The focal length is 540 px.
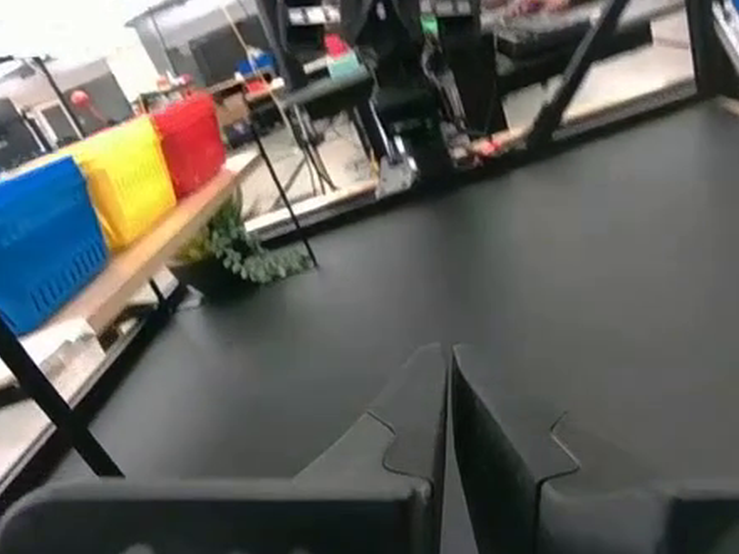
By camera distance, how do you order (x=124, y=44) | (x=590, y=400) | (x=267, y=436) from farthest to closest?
(x=124, y=44), (x=267, y=436), (x=590, y=400)

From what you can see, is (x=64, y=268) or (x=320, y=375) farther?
(x=320, y=375)

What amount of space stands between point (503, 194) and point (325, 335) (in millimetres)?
243

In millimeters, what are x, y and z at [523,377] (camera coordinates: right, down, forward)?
(92, 60, 320)

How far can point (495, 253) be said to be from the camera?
460 mm

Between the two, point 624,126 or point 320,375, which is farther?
point 624,126

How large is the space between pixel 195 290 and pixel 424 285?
33.1 centimetres

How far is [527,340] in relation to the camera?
1.140 ft

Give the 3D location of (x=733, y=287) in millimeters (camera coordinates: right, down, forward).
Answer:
(218, 6, 311)

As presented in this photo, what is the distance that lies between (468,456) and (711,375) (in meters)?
0.241

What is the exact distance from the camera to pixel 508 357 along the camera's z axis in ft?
1.115

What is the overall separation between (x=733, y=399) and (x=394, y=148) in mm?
538

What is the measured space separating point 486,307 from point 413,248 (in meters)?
0.149

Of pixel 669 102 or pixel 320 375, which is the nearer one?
pixel 320 375

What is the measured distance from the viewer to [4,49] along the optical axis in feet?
10.556

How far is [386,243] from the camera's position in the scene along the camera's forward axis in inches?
22.32

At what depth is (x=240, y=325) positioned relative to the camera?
53.6 centimetres

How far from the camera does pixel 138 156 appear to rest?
42.2 centimetres

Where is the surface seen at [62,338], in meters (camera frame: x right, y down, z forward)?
(-0.150, 0.030, 0.274)

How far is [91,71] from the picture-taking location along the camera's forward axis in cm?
324.3

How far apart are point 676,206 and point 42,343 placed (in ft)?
1.410

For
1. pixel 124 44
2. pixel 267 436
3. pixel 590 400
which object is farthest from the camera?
pixel 124 44

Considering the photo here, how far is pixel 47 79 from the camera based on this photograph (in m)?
3.252
